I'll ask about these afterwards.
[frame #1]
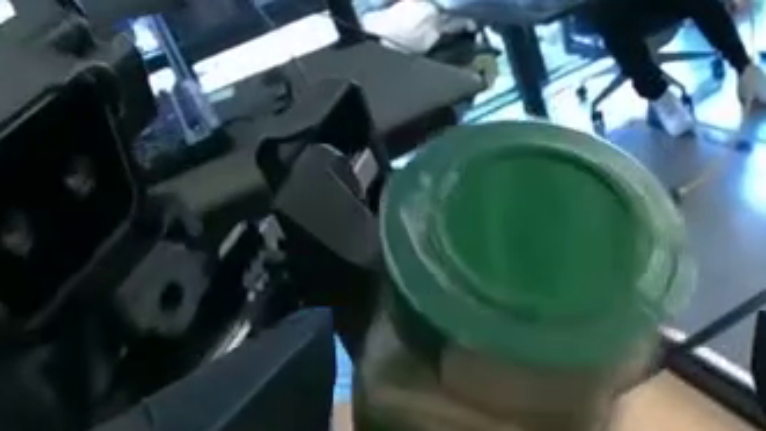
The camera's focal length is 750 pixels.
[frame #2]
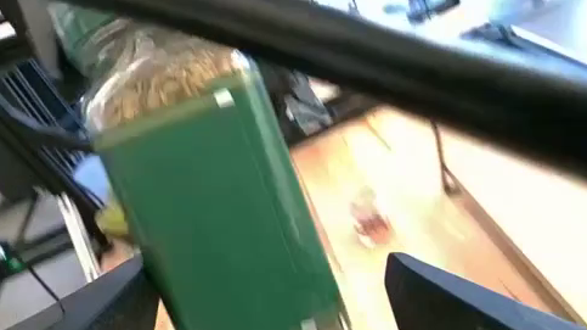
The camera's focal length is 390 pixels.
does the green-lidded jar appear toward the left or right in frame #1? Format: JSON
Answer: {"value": "right"}
